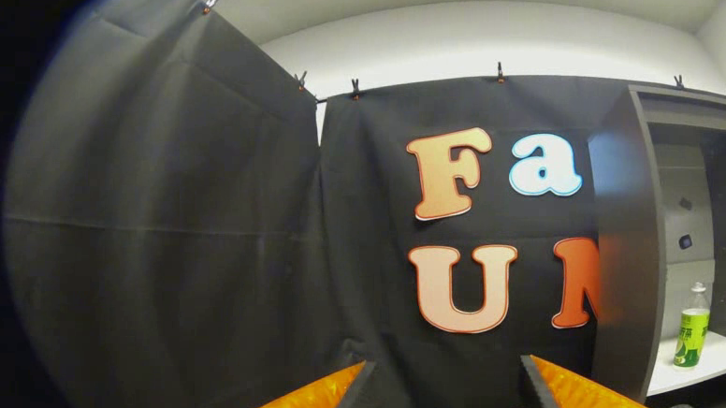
I want to know how far the grey cabinet located at [632, 261] is from the camera. [centimetres] Just the number.
38.2
Find the depth of the point at [401, 214]. [centimetres] Just the number.
99.3
Is the point at [384, 169] out past 50 centimetres from the camera? (yes/no)
Yes.
By how much does the camera's distance to the point at [361, 113] exceed its distance to the point at [607, 227]? [centimetres] Just the number.
61.6
Estimate the distance between the camera and the point at [588, 240]. [centimetres] Just the number.
68.7
How far is the point at [497, 255] from me, looking through this camera? [centimetres] Just the number.
82.5
